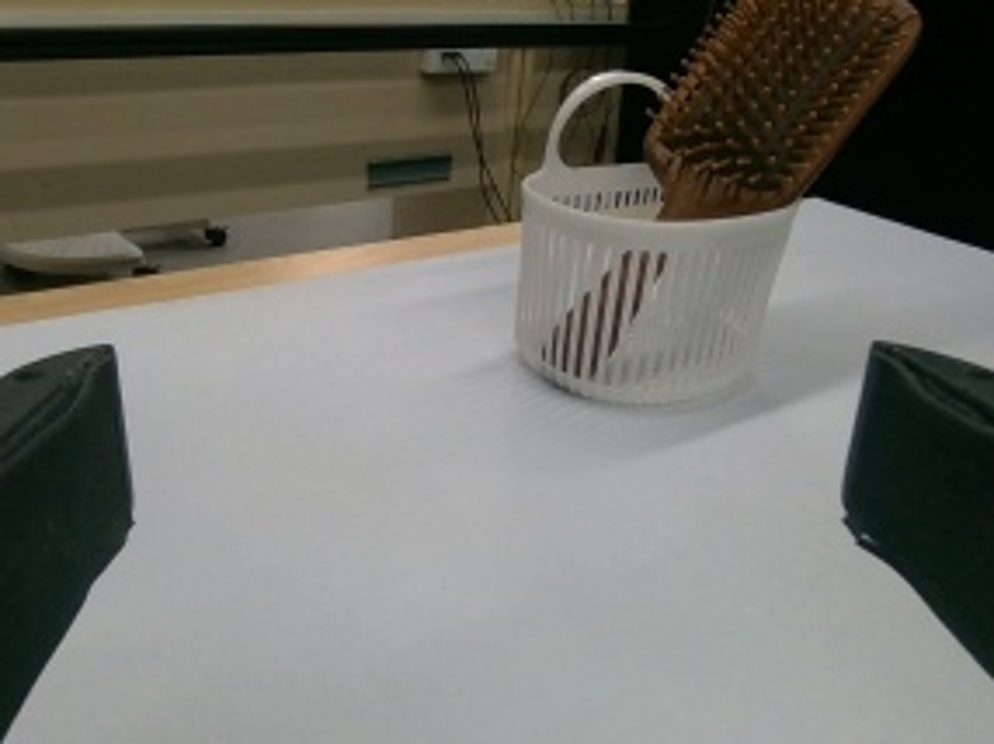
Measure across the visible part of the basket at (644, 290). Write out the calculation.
True size ≈ 11.8 cm
Edge pixels: (522, 209), (769, 280)
Size in pixels = √((769 - 522)² + (280 - 209)²) = 257 px
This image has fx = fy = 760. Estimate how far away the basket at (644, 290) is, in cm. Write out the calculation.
Depth = focal length · true size / size in pixels = 760 · 11.8 / 257 = 34.9 cm
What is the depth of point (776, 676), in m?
0.221
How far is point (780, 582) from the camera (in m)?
0.257
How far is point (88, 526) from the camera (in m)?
0.081
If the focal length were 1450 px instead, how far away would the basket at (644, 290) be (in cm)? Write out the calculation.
Depth = focal length · true size / size in pixels = 1450 · 11.8 / 257 = 66.6 cm
